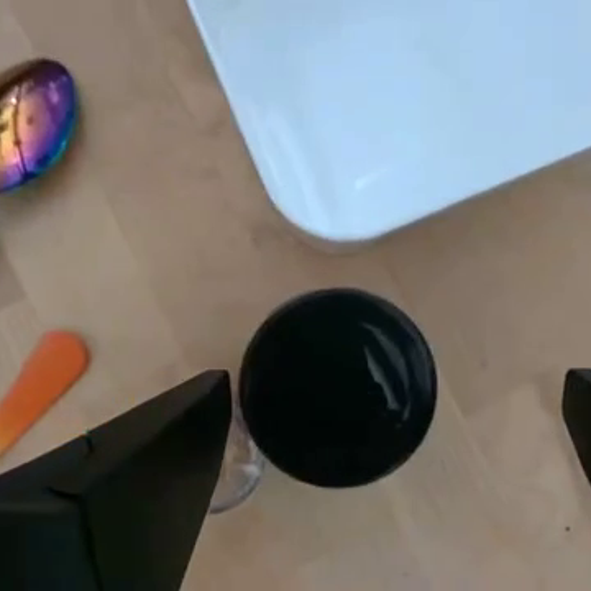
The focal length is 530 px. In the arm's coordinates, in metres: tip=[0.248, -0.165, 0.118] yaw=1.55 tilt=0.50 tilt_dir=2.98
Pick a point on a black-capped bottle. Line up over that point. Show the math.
Black-capped bottle: at (340, 389)
Where the gripper would land: (391, 387)
Error right in the picture ≈ -0.011 m
Error up in the picture ≈ 0.000 m
Picture right, in the arm's axes = (cos(yaw), sin(yaw)) = (cos(1.55), sin(1.55)) = (0.021, 1.000)
Picture up, in the arm's axes = (-sin(yaw), cos(yaw)) = (-1.000, 0.021)
Move = error right × picture right + error up × picture up = -0.011 × (0.021, 1.000) + 0.000 × (-1.000, 0.021) = (0.000, -0.011) m
New position = tip + move = (0.248, -0.165) + (0.000, -0.011) = (0.248, -0.176) m
Distance to move = √(0.000² + (-0.011)²) = 0.011 m
Lined up before the move (within 0.02 m)? 0.011 < 0.02, so yes
